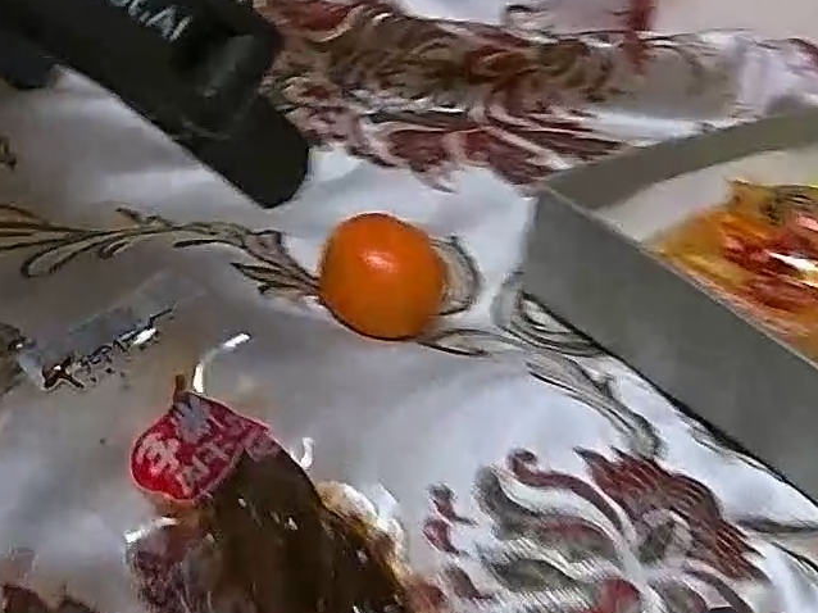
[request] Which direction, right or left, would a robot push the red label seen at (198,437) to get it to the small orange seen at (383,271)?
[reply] right
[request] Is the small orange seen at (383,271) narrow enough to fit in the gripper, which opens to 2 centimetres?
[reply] Nope.
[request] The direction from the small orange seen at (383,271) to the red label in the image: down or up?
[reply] down
